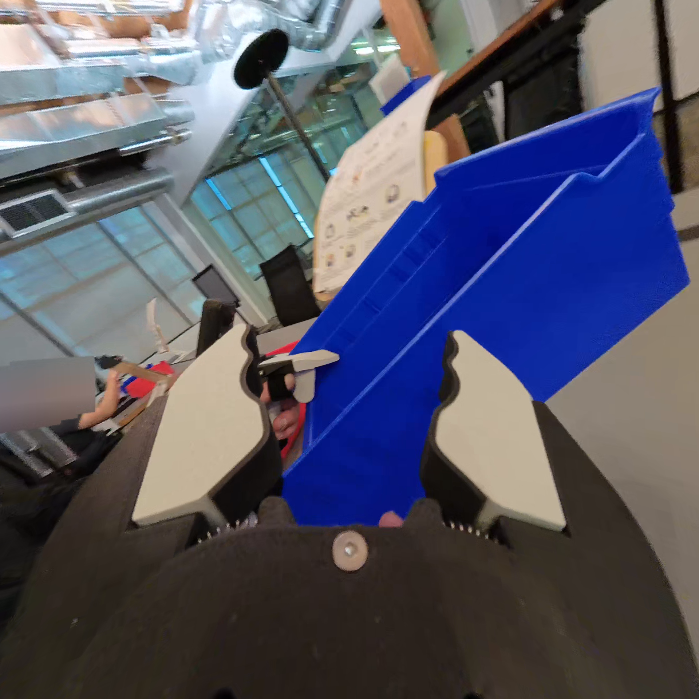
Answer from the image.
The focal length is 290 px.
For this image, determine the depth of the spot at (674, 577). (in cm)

Around 18.6 cm.

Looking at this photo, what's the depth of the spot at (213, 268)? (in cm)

Around 204.8 cm.

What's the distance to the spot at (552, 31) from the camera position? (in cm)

I'd estimate 116.9 cm.

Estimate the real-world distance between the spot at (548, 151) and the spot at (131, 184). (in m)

Approximately 5.522 m.

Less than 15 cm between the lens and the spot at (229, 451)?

yes

